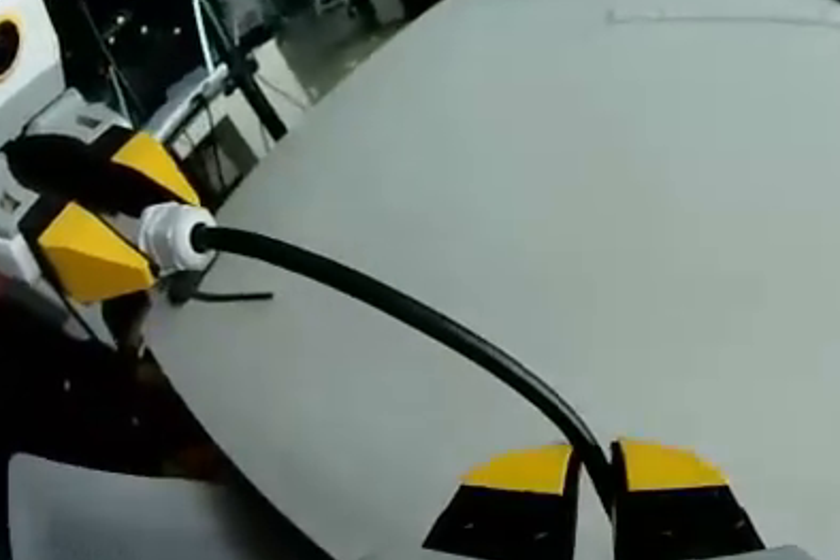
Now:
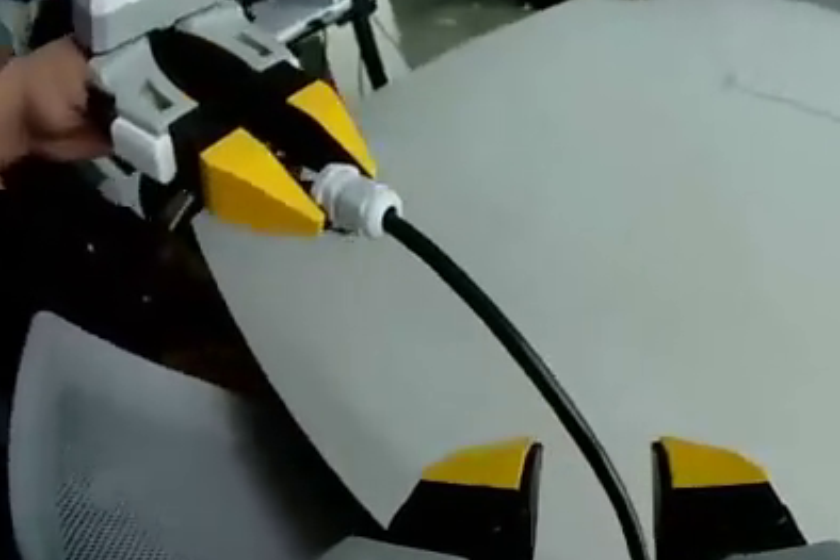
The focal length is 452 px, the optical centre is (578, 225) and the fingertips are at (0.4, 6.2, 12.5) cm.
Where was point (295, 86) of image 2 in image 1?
[119, 144]
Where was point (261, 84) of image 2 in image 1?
[91, 154]
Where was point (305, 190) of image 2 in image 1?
[129, 241]
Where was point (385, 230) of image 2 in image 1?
[207, 249]
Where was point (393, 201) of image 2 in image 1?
[201, 216]
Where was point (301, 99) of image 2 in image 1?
[124, 153]
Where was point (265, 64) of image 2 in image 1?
[95, 135]
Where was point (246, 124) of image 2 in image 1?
[76, 197]
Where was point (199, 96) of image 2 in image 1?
[40, 188]
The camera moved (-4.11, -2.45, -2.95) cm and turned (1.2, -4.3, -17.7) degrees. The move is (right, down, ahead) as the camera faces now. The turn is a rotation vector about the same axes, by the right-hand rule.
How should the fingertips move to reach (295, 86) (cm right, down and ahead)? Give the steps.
Match in image 1: (119, 144)
Lens distortion: too large to triangulate
Depth ≈ 14.8 cm
Right of the camera ≈ -11.3 cm
Down from the camera ≈ -5.5 cm
Offset = (right, down, depth) - fingertips = (-11.3, -5.5, 14.8) - (0.4, 6.2, 12.5) = (-11.7, -11.7, 2.3) cm
Between the fingers? no
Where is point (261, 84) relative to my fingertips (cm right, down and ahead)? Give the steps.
Match in image 1: (91, 154)
Lens distortion: too large to triangulate
Depth ≈ 13.8 cm
Right of the camera ≈ -12.4 cm
Down from the camera ≈ -5.5 cm
Offset = (right, down, depth) - fingertips = (-12.4, -5.5, 13.8) - (0.4, 6.2, 12.5) = (-12.8, -11.7, 1.3) cm
Between the fingers? no
